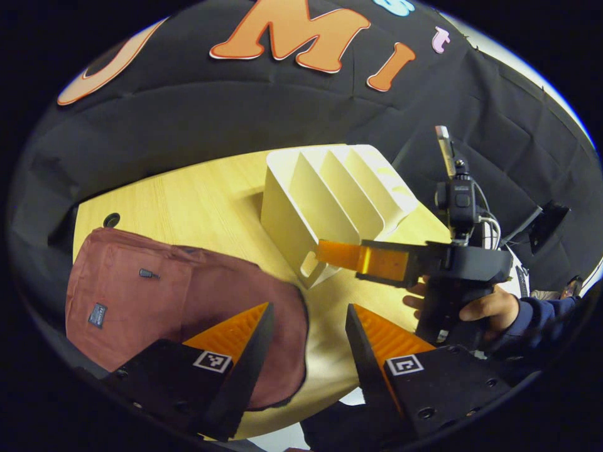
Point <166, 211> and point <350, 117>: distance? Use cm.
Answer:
It comes to 64.9 centimeters.
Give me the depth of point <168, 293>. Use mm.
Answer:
About 249 millimeters.
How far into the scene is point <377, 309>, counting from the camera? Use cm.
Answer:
I'd say 38.8 centimeters.
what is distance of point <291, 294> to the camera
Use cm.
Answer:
About 33.7 centimeters.
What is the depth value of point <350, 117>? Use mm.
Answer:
587 millimeters from the camera.
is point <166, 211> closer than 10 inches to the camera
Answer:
No
